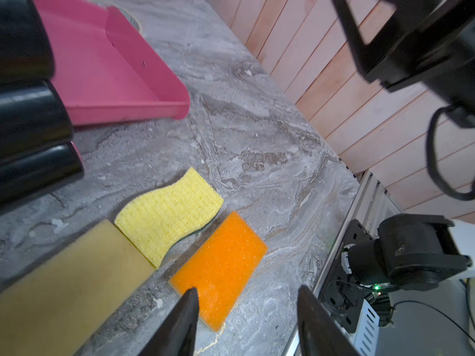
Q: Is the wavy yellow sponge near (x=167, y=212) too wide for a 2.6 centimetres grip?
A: Yes
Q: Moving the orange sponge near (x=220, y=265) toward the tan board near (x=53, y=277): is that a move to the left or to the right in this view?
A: Left
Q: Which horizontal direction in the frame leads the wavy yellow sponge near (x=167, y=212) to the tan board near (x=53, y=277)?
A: Left
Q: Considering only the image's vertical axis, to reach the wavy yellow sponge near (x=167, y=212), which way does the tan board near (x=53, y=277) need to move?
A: Up
